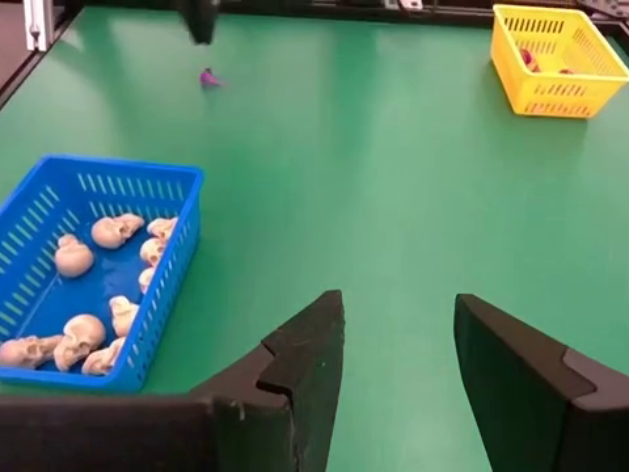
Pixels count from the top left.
Range to the surface at (x=510, y=452) in inches? Round it. Don't use digits.

Three inches.

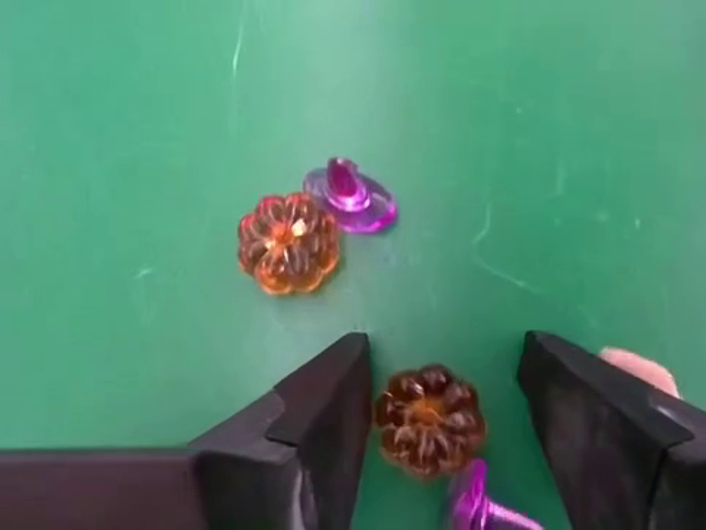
Range to the surface at (x=25, y=346) in inches? Round it. Don't use digits.

Four inches.

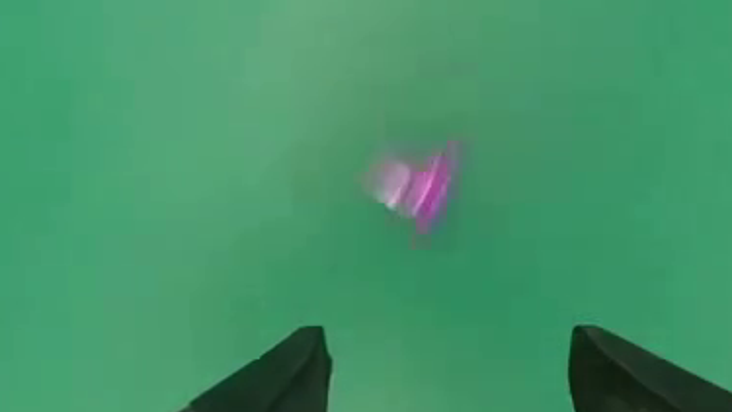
Range to the tiny purple trinket @ (x=416, y=186) in inches? Round it. Don't use digits.

Six inches.

